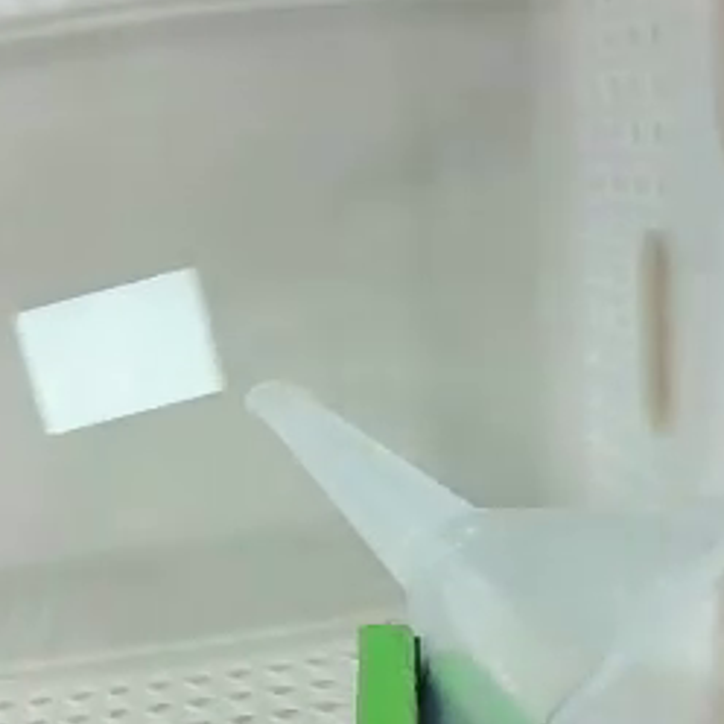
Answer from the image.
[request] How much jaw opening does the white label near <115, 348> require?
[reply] 3.6 centimetres
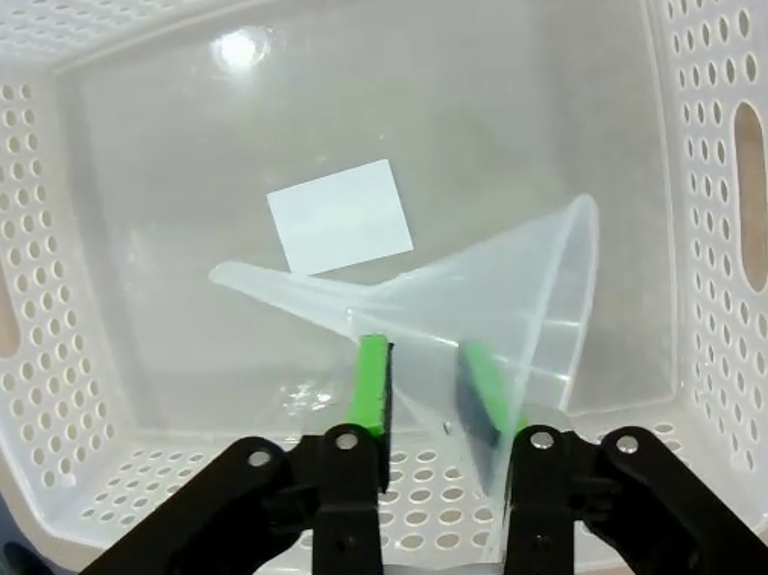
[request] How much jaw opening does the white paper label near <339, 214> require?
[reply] 3.6 centimetres
